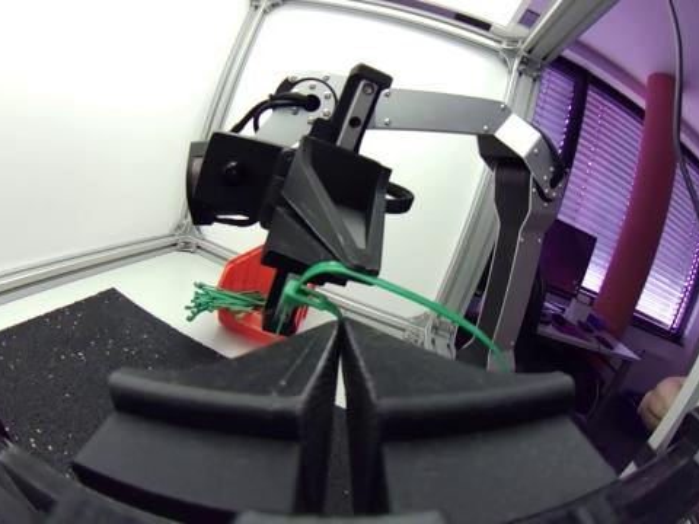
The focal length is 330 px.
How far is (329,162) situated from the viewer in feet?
0.50

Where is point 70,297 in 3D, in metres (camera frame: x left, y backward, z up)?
(0.486, -0.424, -0.074)

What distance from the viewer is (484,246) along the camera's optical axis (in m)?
0.73

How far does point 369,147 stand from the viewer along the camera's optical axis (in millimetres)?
755

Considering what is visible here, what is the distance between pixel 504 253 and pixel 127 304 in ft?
1.91

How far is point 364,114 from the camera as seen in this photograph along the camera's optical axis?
0.16m

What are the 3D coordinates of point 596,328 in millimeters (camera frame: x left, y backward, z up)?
(-1491, -1564, -431)

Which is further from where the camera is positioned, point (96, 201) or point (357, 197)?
point (96, 201)

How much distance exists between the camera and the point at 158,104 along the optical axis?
22.91 inches

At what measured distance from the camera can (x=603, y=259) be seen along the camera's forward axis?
222.8 centimetres

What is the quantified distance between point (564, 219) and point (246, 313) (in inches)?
101.43

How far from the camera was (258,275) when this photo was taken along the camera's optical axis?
27.58 inches

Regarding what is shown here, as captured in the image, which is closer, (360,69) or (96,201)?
(360,69)

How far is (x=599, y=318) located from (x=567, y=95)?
1.76 m

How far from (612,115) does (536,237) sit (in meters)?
2.86

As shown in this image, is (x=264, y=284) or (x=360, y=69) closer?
(x=360, y=69)

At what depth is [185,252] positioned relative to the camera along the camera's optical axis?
0.83m
